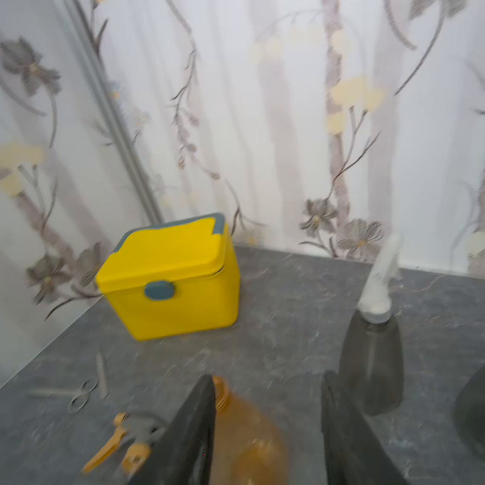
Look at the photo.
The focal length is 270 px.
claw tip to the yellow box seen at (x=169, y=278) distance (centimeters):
37.9
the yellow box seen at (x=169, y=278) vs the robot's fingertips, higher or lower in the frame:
higher
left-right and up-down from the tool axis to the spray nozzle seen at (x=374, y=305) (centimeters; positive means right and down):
11.6, 10.2
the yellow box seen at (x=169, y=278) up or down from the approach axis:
down
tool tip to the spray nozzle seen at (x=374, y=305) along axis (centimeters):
16.5
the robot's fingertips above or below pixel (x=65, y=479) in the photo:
above
